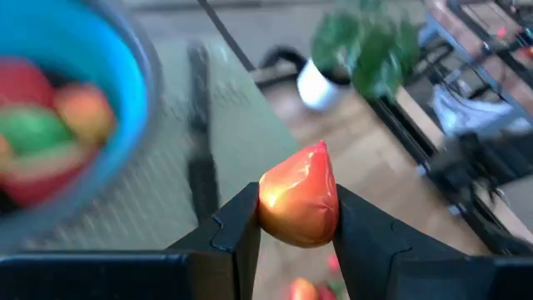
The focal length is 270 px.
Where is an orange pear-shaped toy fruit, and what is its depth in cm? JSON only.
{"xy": [298, 200], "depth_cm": 8.4}
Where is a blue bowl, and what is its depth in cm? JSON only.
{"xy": [77, 36], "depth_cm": 19.5}
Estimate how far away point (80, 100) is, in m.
0.173
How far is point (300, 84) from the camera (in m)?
0.554
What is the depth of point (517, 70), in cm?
134.1
